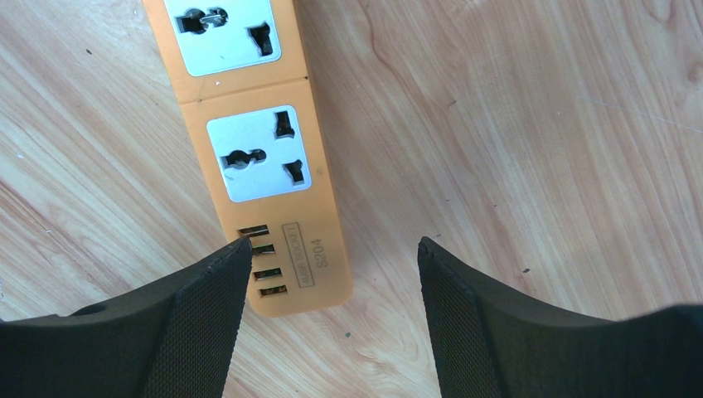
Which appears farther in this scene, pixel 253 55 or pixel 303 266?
pixel 303 266

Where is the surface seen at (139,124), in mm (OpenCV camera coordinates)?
(-95, -33, 162)

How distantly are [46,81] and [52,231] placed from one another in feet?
0.25

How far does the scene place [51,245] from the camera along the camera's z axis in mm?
182

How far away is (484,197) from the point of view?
7.27 inches

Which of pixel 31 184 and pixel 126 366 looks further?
pixel 31 184

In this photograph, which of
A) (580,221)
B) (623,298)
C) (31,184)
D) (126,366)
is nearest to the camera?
(126,366)

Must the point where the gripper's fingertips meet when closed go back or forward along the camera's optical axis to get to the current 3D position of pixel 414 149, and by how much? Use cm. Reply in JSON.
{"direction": "forward", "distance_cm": 2.4}

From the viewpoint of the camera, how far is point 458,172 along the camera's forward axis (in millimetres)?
179

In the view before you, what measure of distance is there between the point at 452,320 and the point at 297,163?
8.2 cm

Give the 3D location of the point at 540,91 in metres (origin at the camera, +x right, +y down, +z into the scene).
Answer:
(0.089, -0.049, 0.165)

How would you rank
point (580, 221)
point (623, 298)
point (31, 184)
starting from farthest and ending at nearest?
point (623, 298), point (580, 221), point (31, 184)

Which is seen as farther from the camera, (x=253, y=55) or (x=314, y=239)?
(x=314, y=239)

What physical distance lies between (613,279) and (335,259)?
0.17 m

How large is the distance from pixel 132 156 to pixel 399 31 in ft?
0.44

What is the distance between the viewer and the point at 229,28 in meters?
0.12

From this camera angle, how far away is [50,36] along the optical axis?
0.478 feet

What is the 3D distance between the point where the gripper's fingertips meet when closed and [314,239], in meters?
0.01

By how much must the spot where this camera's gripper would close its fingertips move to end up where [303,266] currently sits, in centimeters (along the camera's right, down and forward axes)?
(-1.4, 1.1, 1.0)

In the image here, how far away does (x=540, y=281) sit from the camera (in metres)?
0.21

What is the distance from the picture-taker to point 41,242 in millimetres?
181

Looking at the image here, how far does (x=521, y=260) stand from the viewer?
20.1 centimetres

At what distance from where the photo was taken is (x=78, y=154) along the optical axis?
0.17 metres

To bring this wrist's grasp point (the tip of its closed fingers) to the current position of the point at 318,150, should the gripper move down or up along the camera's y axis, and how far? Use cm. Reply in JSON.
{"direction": "up", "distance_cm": 3.8}

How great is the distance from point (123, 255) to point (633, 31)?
268mm

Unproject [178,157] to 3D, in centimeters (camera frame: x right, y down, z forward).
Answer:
(-8.0, -1.9, 16.8)

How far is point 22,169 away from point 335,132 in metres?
0.15
